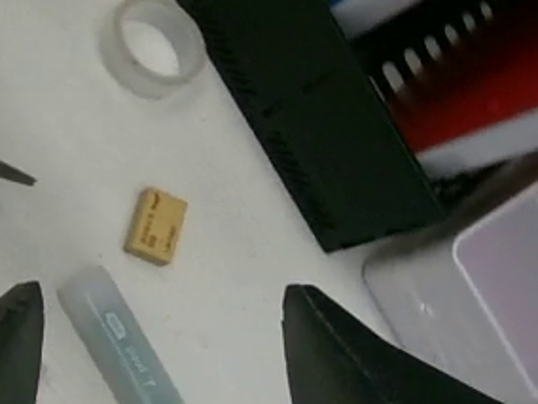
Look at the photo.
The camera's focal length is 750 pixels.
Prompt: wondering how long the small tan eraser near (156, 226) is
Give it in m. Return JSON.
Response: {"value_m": 0.035}

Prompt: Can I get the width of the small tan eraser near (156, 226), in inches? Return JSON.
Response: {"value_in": 0.9}

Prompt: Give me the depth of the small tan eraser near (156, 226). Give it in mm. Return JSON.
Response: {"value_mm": 354}

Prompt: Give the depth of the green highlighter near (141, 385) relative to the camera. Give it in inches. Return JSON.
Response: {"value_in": 12.9}

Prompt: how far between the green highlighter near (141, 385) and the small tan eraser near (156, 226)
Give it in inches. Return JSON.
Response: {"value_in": 2.9}

